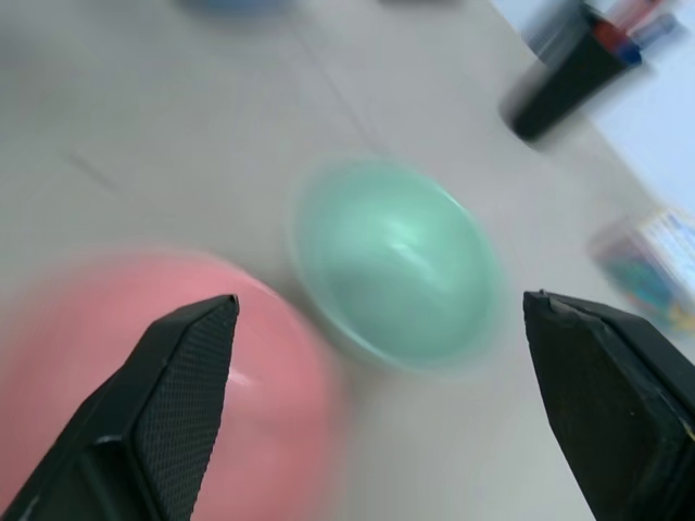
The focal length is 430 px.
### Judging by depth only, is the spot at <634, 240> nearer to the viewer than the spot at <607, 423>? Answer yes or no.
no

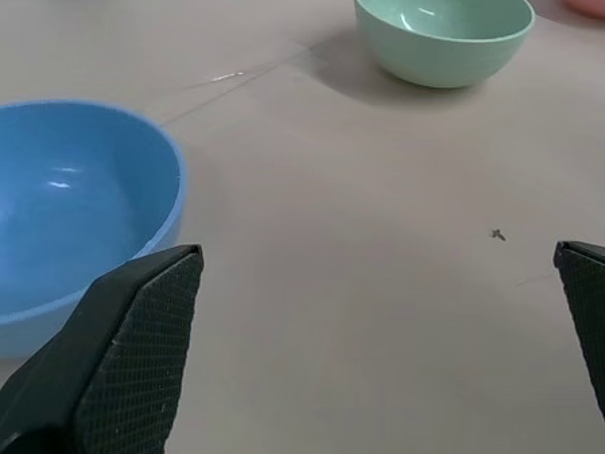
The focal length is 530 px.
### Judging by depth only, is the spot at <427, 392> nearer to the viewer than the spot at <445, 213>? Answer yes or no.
yes

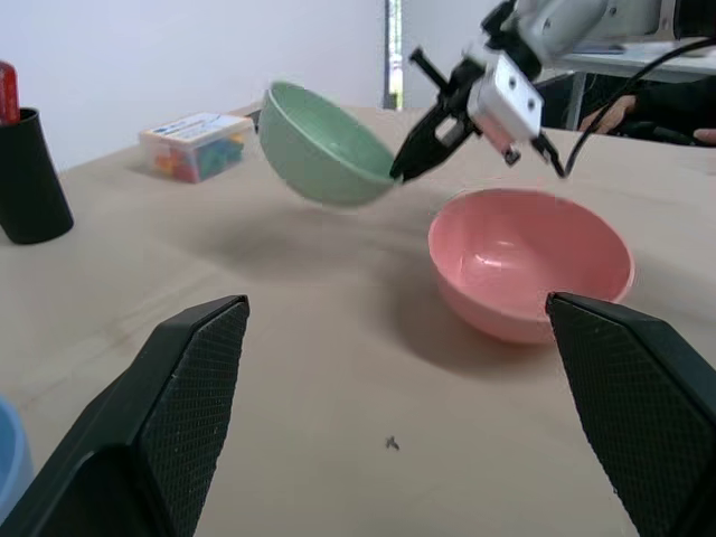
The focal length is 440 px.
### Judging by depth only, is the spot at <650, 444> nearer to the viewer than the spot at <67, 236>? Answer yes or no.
yes

